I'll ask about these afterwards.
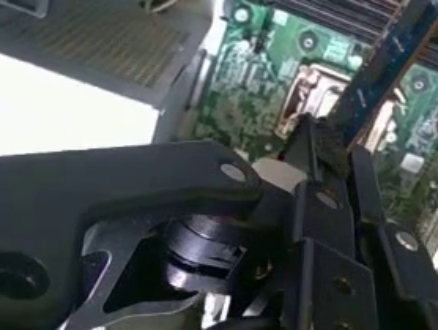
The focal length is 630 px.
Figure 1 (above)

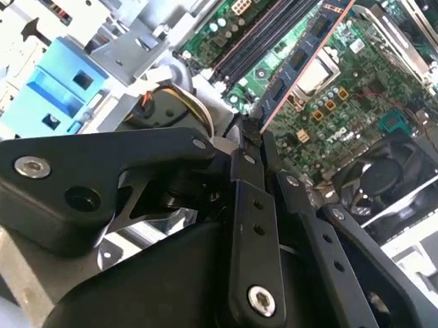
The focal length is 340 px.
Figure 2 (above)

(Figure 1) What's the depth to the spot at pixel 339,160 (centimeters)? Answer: around 14.8 cm
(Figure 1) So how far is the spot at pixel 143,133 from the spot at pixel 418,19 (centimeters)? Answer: around 14.2 cm
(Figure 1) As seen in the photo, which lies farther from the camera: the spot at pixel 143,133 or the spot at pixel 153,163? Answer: the spot at pixel 143,133
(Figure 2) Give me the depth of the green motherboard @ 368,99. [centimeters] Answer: around 38.0 cm
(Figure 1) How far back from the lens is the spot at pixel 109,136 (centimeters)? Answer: around 26.8 cm
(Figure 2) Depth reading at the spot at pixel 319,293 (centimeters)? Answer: around 7.5 cm
